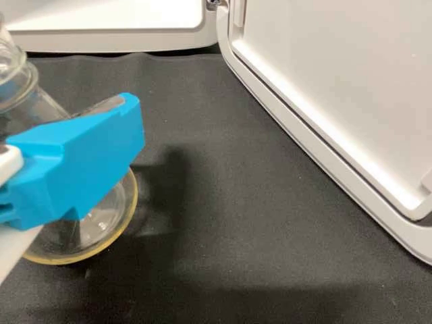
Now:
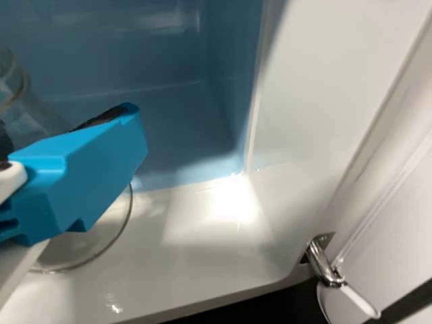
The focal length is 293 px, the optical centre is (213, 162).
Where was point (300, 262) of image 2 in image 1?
[206, 6]
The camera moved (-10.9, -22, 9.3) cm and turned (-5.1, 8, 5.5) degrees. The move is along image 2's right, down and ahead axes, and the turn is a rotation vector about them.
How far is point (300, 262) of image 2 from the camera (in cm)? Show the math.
In image 1: (206, 6)
Lens distortion: small
With the camera's turn undone = (206, 6) rotated by (5.1, -8, -5.5) degrees = (146, -29)
Parallax in y = -29 - 262 = -291 px
Pixels from centre = -29 - 162 = -191 px
Depth = (focal length * move down - pixels from centre * move ahead) / parallax = (293 * (-22) - (-191) * 9.3) / (-291) = (-6446 - (-1776.3)) / (-291) = -4669.7 / (-291) = 16.0 cm
